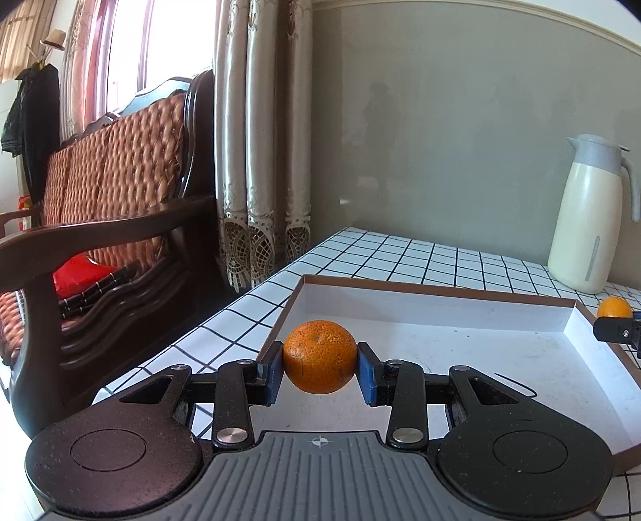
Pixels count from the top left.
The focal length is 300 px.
Tell me the distance from the viewpoint to the wooden bench located at column 111, row 224. (Unit: inches) Reply in plain English.
The camera is 16.5 inches from the wooden bench located at column 111, row 224.

how far away is pixel column 296, row 396 from the camera in this shot
(Unit: inches) Reply in plain English.
I'd say 8.3 inches.

From the camera's point of view, which is nearer: the shallow box located at column 436, row 298 or the rough-skinned orange located at column 319, row 355? Reply in plain English.
Should be the rough-skinned orange.

